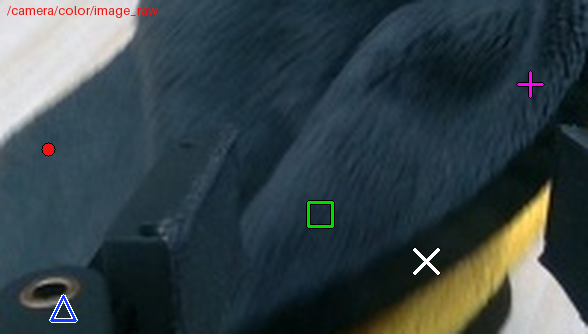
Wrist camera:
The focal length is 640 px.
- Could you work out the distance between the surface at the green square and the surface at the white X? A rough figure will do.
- 0.02 m or so.
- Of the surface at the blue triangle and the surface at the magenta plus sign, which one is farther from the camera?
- Looks like the surface at the magenta plus sign.
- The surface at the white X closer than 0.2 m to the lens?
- Yep
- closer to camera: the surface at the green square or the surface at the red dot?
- That's the surface at the green square.
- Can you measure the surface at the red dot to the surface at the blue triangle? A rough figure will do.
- Straight line: 0.16 m.
